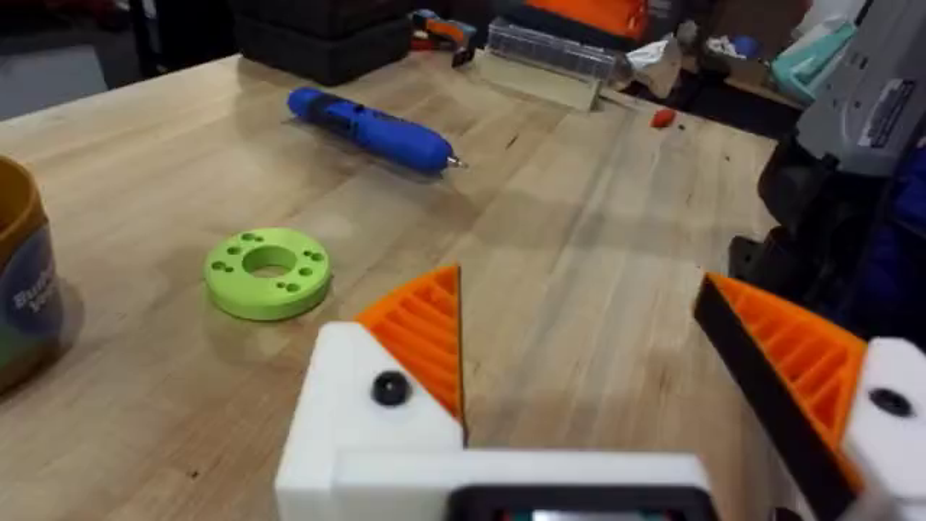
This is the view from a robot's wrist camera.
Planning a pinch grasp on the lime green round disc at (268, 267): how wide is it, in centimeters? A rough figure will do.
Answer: ~9 centimeters
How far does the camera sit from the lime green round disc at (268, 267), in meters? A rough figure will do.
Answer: ~0.41 meters
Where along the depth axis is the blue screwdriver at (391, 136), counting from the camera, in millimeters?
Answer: ~559 millimeters
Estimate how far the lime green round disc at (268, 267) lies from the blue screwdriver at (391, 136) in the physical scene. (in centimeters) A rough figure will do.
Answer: ~22 centimeters
